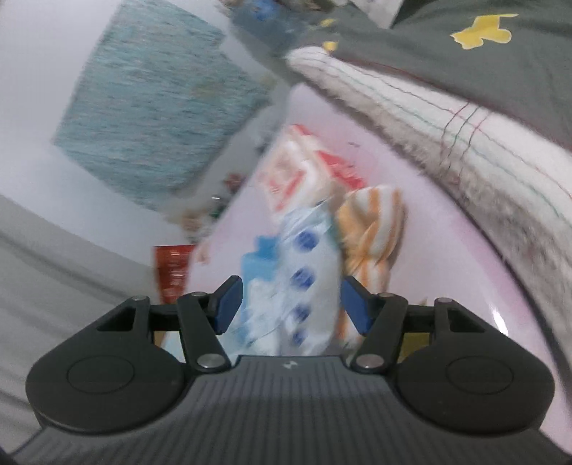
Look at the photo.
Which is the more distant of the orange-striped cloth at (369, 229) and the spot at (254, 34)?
It would be the spot at (254, 34).
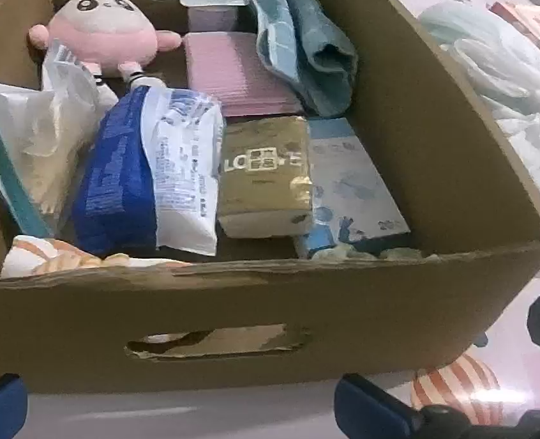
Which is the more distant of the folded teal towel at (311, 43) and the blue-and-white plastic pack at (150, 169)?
It would be the folded teal towel.
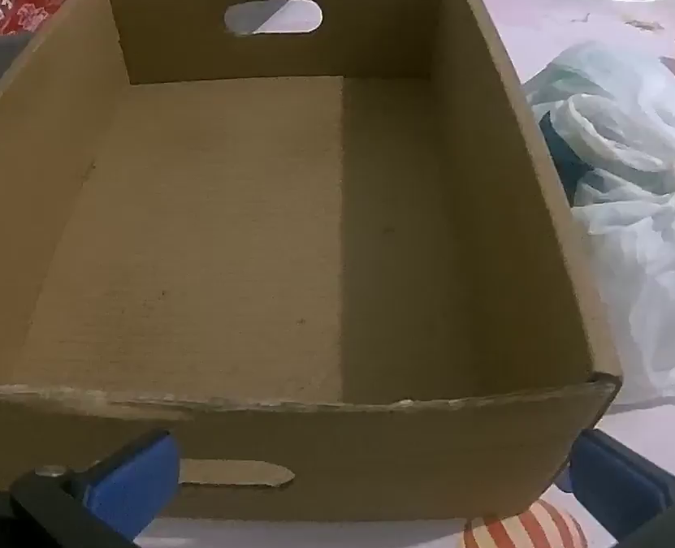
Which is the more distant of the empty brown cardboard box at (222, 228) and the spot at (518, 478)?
It would be the empty brown cardboard box at (222, 228).
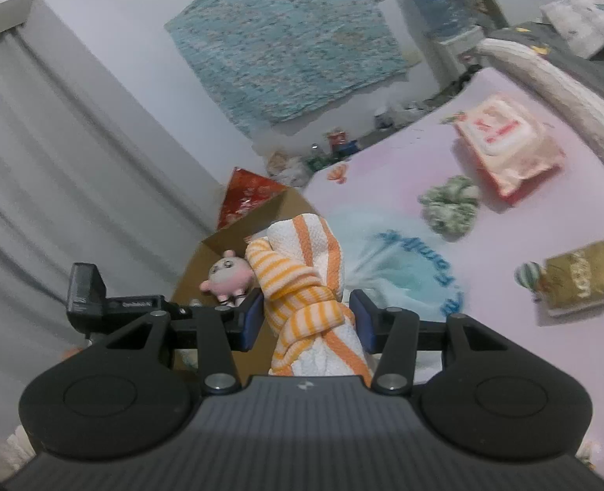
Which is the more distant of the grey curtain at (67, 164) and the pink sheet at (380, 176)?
It would be the grey curtain.
